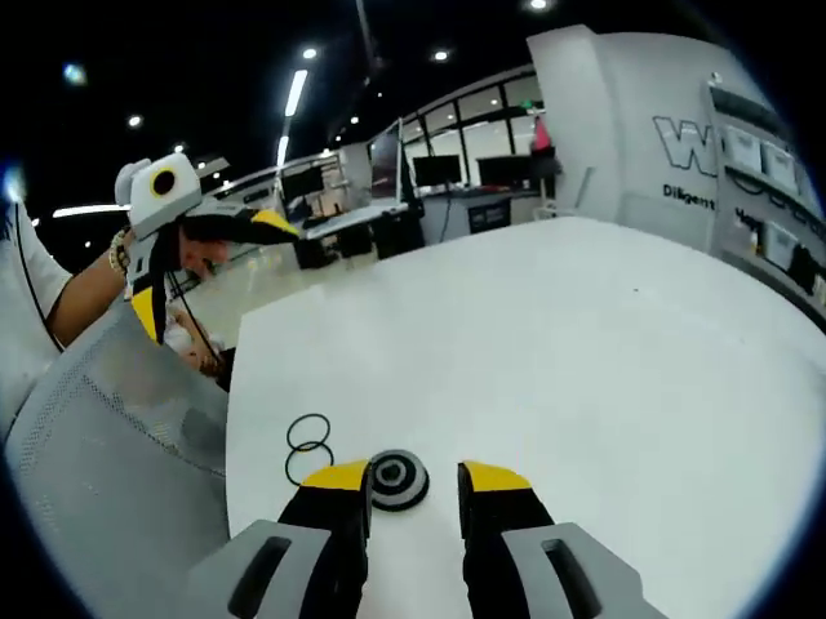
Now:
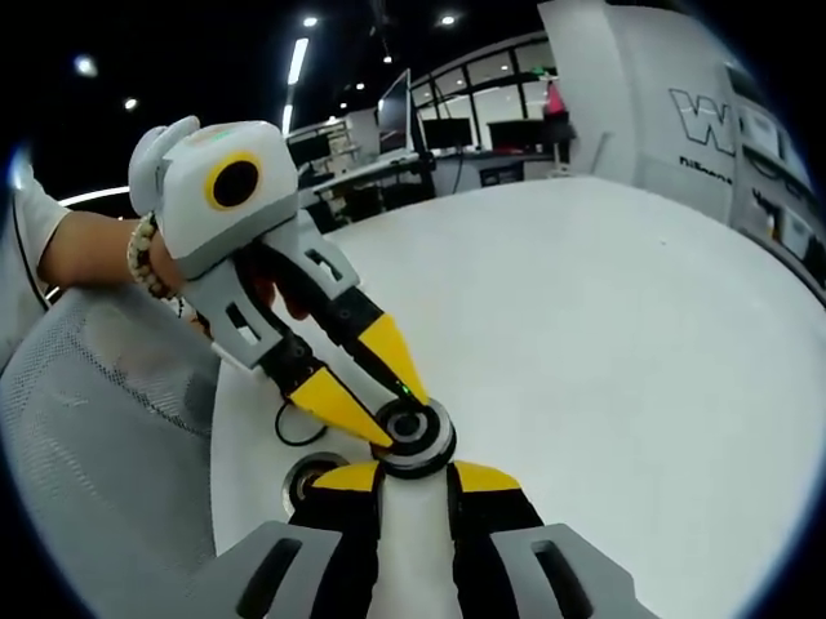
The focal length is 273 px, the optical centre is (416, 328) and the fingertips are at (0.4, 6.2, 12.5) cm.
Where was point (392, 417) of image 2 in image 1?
[380, 466]
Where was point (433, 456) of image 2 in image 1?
[411, 497]
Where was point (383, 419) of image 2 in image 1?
[373, 467]
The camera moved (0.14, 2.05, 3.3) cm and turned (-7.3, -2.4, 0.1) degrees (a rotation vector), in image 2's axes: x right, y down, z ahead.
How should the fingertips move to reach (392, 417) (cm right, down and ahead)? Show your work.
Match in image 1: (380, 466)
Lens distortion: too large to triangulate
Depth by eye ≈ 13.1 cm
Right of the camera ≈ -1.2 cm
Down from the camera ≈ 4.5 cm
Offset = (right, down, depth) - fingertips = (-1.2, 4.5, 13.1) - (0.4, 6.2, 12.5) = (-1.6, -1.7, 0.6) cm
If I closed now, would that point be between the fingertips? maybe
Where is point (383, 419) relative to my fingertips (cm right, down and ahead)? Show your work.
Match in image 1: (373, 467)
Lens distortion: too large to triangulate
Depth by eye ≈ 13.1 cm
Right of the camera ≈ -1.6 cm
Down from the camera ≈ 4.6 cm
Offset = (right, down, depth) - fingertips = (-1.6, 4.6, 13.1) - (0.4, 6.2, 12.5) = (-2.0, -1.6, 0.6) cm
If I closed now, would that point be between the fingertips? maybe
